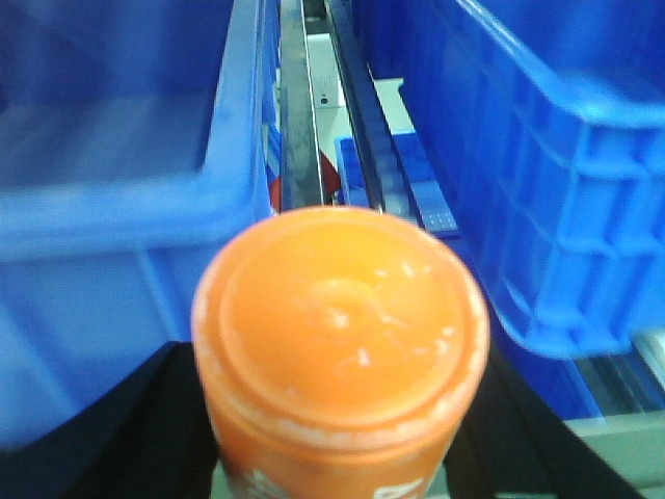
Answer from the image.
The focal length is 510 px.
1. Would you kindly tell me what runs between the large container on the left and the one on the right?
Metal rails
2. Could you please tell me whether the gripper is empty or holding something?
The gripper is holding something.
3. I need the actual distance from the spot at (x=209, y=56) to the orange cylinder at (x=341, y=321), not the on-screen one. Roughly is fine.
56 cm
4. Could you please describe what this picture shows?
A dark gripper holds a shiny, rounded orange object in front of blue plastic bins, with metal rails running between them.
